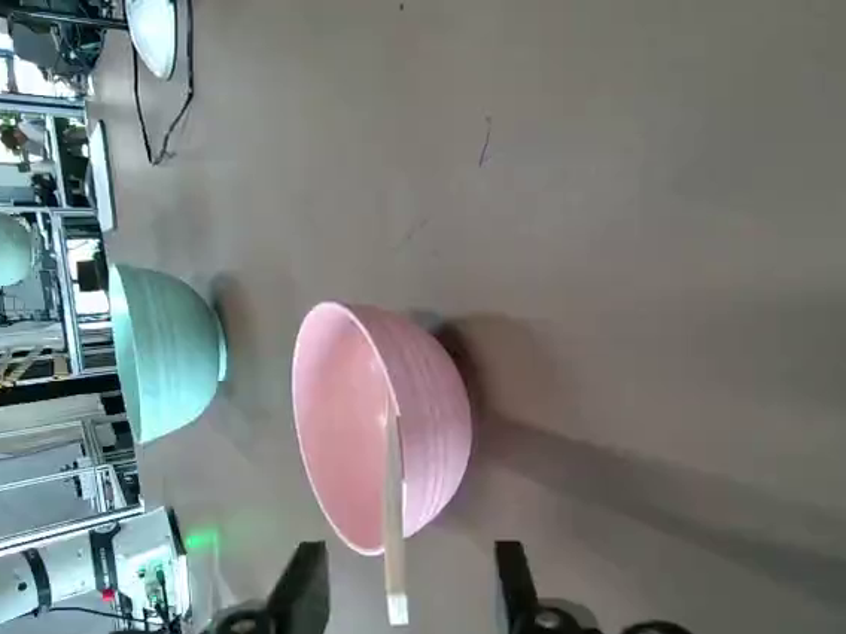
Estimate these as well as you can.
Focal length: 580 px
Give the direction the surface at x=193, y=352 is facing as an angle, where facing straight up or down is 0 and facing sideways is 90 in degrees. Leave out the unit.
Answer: 63
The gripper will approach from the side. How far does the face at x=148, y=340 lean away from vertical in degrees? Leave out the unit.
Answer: 10
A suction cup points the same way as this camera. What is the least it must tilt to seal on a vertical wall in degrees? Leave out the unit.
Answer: 33
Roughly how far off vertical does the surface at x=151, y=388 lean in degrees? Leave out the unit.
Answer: 12
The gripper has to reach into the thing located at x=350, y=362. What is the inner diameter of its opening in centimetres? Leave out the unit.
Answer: 11
